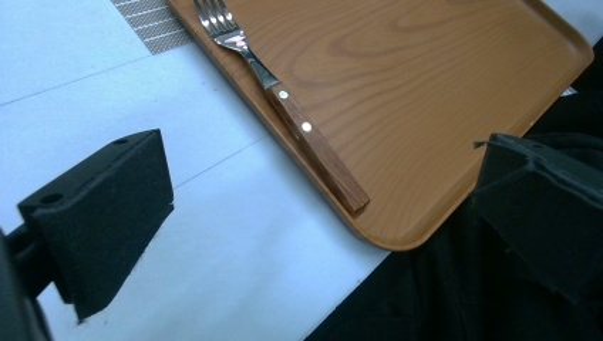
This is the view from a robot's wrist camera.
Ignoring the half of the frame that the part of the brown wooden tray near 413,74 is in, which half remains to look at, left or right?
Left.
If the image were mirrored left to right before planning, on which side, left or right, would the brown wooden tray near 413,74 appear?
Left.
